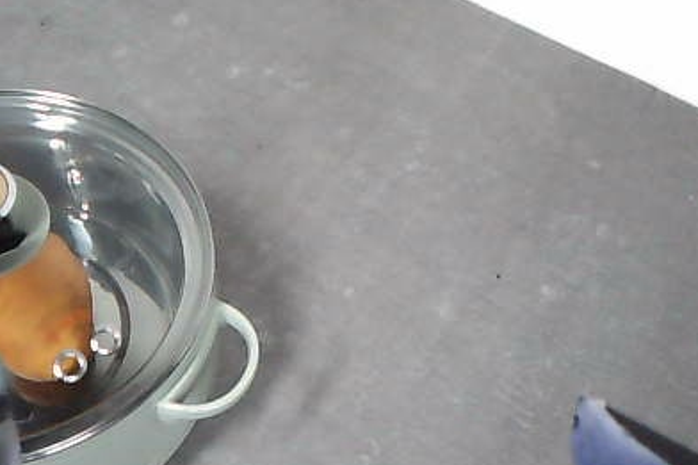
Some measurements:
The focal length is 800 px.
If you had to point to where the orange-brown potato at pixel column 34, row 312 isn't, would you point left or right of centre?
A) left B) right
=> B)
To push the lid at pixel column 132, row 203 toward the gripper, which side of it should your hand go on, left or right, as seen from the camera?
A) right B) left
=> B)
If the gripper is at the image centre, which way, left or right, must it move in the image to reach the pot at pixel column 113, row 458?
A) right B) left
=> B)
